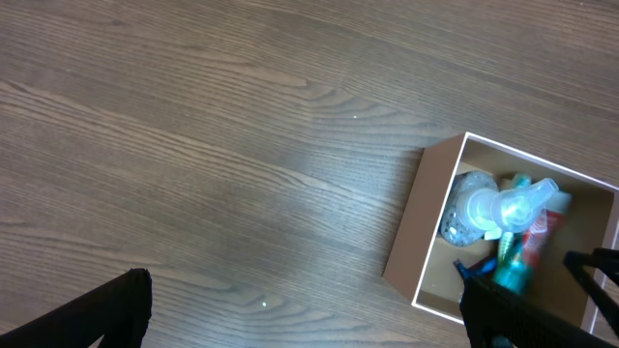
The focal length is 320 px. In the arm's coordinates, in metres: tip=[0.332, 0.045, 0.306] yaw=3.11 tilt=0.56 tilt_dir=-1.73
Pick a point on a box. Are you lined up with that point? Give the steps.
Box: at (576, 238)
Going straight down, the gripper lands at: (290, 223)
Gap right in the image ≈ 0.334 m
Gap up in the image ≈ -0.012 m
Image right, in the arm's axes = (cos(yaw), sin(yaw)) = (cos(3.11), sin(3.11)) = (-1.000, 0.032)
Image up, in the arm's axes = (-sin(yaw), cos(yaw)) = (-0.032, -1.000)
Move = gap right * image right + gap up * image up = 0.334 * (-1.000, 0.032) + (-0.012) * (-0.032, -1.000) = (-0.334, 0.023) m
Goal = tip + move = (0.332, 0.045) + (-0.334, 0.023) = (-0.002, 0.068) m
Length of the move = sqrt((-0.334)^2 + 0.023^2) = 0.335 m
Lined up (within 0.02 m)? 0.335 >= 0.02, so no
